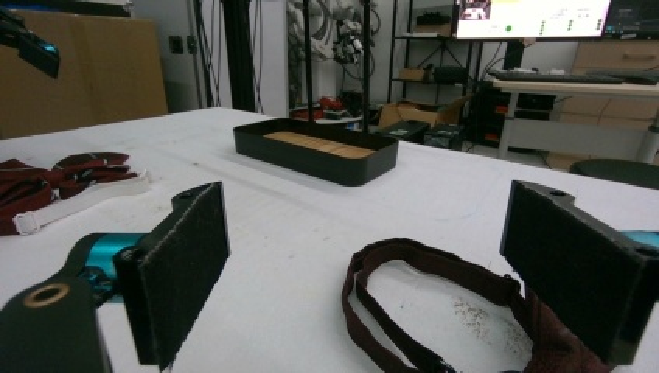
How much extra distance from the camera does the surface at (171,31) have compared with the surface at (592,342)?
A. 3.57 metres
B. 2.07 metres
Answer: B
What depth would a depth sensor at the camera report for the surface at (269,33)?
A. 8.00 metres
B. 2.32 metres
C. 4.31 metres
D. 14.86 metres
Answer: B
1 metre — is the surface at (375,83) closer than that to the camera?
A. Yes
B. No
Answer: B
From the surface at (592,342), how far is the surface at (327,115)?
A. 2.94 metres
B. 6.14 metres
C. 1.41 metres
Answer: A
